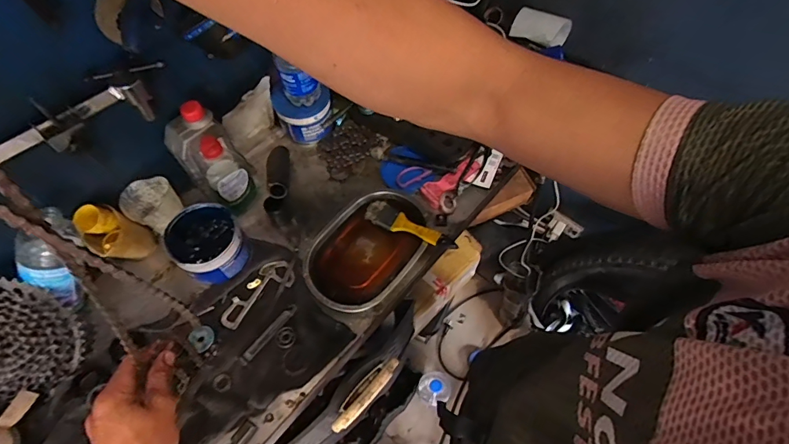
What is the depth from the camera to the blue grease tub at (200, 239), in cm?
65.6
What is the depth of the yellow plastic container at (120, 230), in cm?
64.7
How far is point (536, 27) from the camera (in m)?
0.84
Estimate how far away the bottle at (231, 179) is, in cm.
69.3
